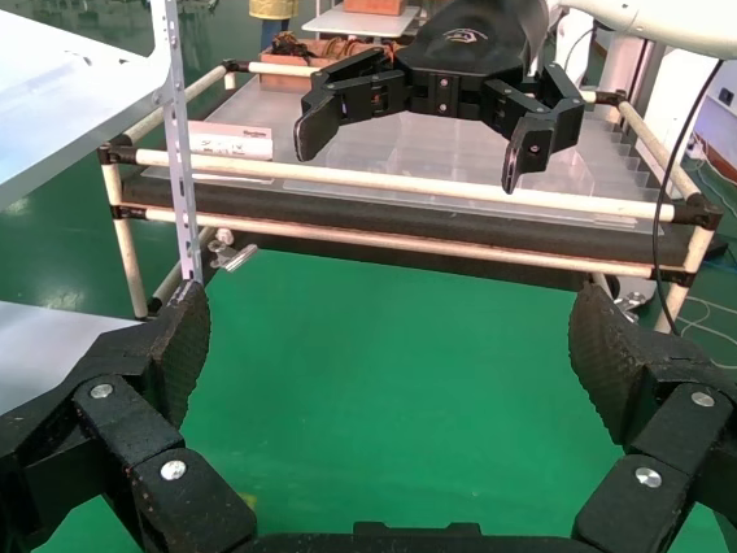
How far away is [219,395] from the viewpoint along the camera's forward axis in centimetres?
61.8

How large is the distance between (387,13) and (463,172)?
2.342m

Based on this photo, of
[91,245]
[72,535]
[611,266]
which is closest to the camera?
[72,535]

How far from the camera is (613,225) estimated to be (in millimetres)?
1017

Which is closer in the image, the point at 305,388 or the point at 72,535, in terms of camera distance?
the point at 72,535

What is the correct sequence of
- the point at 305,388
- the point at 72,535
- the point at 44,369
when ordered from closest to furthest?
the point at 72,535 → the point at 305,388 → the point at 44,369

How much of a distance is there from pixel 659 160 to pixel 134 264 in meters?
1.098

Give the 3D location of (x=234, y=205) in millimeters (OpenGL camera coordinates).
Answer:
(-255, 134, -1067)

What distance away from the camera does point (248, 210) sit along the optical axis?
1.063 m

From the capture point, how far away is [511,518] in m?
0.527

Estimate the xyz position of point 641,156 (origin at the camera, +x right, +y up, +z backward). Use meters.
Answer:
(0.598, 0.263, -1.236)

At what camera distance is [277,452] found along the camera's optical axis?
0.567 metres

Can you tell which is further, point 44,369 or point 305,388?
point 44,369

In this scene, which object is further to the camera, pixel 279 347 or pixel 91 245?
pixel 91 245

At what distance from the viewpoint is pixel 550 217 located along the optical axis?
3.365 ft

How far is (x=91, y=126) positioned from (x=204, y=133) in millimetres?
578

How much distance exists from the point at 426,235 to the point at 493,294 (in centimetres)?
25.5

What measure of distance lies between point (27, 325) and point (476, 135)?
984mm

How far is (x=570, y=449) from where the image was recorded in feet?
1.945

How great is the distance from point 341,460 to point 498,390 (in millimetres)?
205

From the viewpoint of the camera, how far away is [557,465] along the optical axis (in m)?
0.576

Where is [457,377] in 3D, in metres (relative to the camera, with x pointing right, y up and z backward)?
(0.104, -0.119, -0.668)

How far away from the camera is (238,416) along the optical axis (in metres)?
0.599
